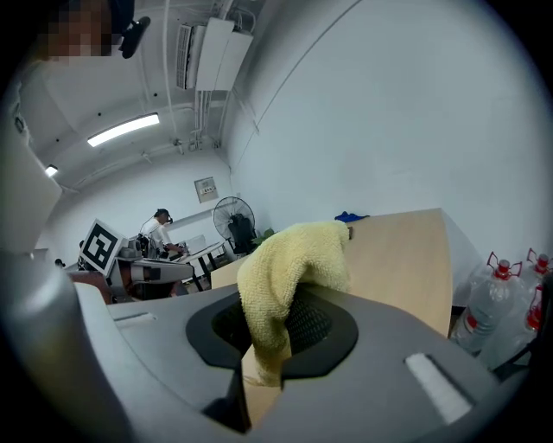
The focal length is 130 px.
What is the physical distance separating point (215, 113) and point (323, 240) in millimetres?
3033

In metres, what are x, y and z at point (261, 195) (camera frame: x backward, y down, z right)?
(-2.029, -0.359, -0.260)

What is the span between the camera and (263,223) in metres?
2.323

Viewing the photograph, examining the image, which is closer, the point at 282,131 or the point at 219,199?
the point at 282,131

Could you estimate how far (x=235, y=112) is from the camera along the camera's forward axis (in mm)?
1841

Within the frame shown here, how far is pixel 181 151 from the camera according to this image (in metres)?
2.451

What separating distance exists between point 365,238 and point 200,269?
9.524 feet

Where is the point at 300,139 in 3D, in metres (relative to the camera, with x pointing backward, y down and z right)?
(-1.050, -0.696, 0.200)

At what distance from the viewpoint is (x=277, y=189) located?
5.274ft

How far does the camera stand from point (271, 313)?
0.071m

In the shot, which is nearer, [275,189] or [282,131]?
[282,131]

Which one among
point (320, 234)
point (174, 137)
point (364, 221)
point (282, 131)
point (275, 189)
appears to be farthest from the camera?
point (174, 137)

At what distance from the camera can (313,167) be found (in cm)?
104.9

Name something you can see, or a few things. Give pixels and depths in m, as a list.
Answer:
- yellow cloth (289, 269): 0.074 m

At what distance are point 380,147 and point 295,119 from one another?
2.536 feet

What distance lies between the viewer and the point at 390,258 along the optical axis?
320 millimetres

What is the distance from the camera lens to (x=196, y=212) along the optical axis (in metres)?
2.659

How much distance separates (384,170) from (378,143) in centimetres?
15.9
